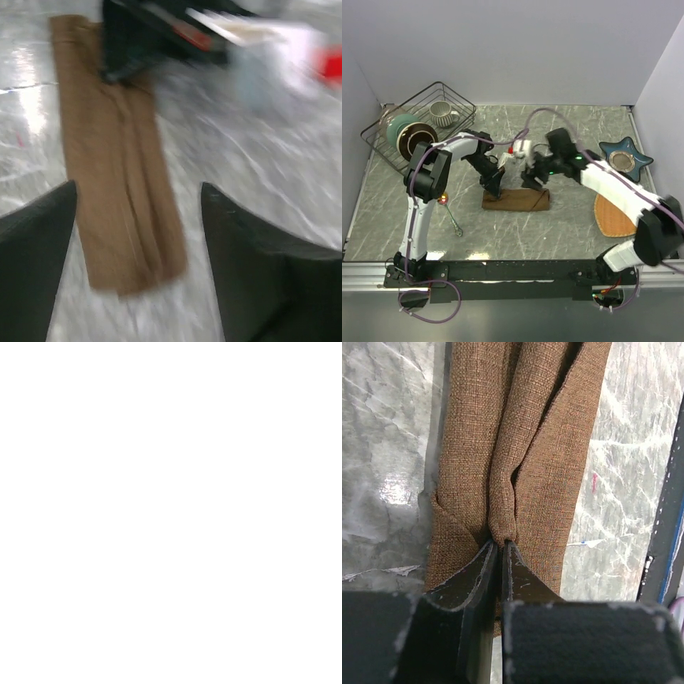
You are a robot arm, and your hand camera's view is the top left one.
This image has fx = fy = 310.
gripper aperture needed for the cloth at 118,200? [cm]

Approximately 8.7 cm.

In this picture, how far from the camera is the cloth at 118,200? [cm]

The depth is 27.4 cm.

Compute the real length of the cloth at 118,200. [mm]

Roughly 249 mm at its longest.

